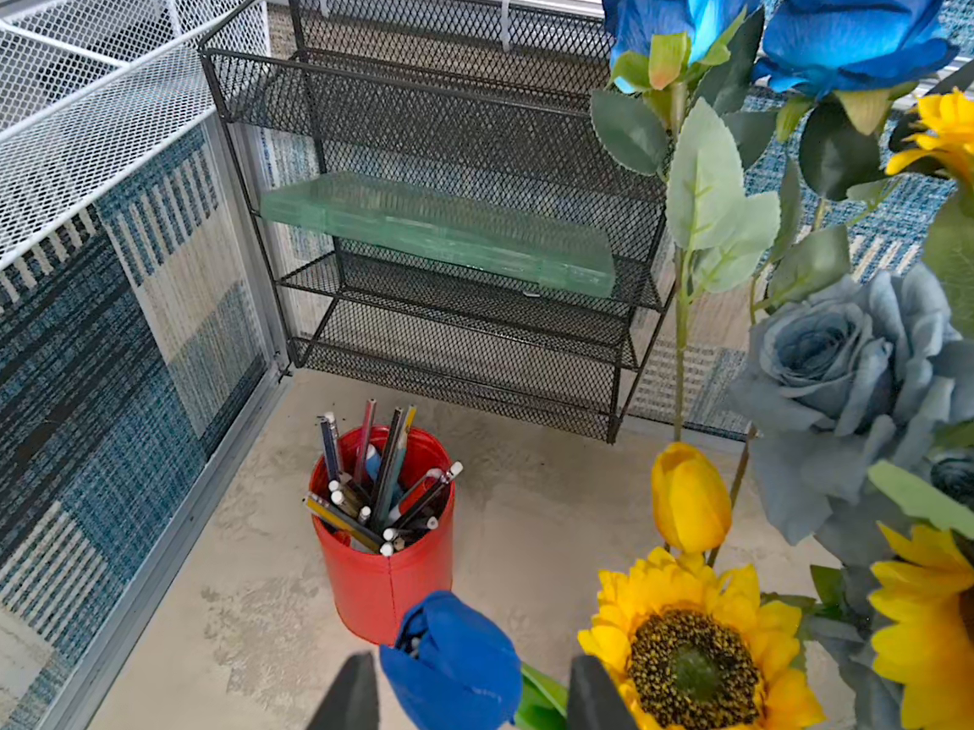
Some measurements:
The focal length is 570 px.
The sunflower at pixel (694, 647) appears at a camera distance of 237 mm.
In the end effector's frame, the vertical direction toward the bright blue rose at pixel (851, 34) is up.
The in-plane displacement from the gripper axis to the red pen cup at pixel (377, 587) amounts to 80 mm to the left and 227 mm down.
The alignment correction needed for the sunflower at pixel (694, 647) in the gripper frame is 85 mm to the right and 118 mm down.
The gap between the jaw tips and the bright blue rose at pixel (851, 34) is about 239 mm.
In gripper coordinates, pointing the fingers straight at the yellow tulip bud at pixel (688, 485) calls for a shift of 84 mm to the right and 64 mm down.
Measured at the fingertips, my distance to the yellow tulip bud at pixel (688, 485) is 168 mm.
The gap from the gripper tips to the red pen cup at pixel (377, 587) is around 334 mm.
